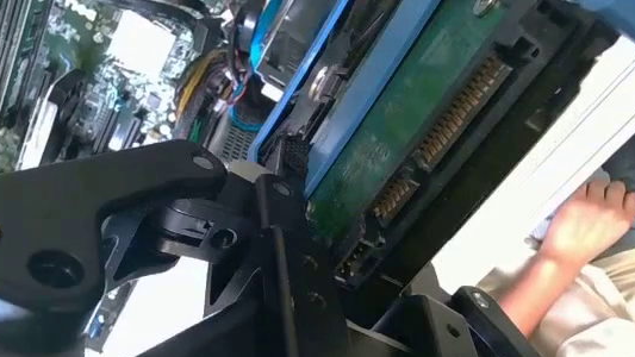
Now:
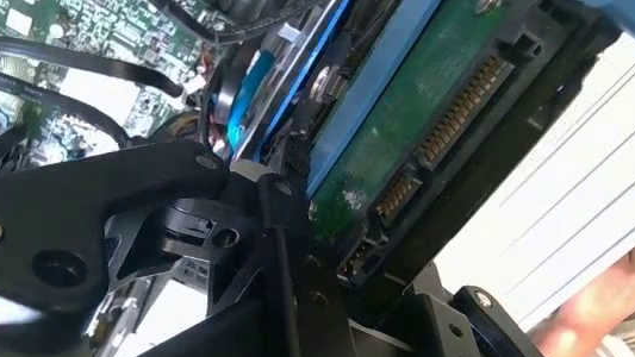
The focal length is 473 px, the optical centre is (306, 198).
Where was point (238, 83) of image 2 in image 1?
[258, 15]
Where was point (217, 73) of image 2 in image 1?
[240, 11]
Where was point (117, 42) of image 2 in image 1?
out of view
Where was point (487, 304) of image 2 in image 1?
on the gripper
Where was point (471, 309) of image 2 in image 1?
on the gripper
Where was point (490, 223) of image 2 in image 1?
hidden
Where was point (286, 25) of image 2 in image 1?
out of view
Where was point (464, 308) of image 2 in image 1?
on the gripper
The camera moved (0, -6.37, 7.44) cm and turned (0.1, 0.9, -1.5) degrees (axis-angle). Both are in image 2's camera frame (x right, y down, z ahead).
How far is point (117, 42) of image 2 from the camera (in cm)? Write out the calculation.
In image 1: out of view, so can't triangulate
Estimated depth ≈ 30.2 cm
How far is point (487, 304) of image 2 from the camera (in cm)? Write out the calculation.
In image 1: it moves with the camera, so can't triangulate
Estimated depth ≈ 11.7 cm
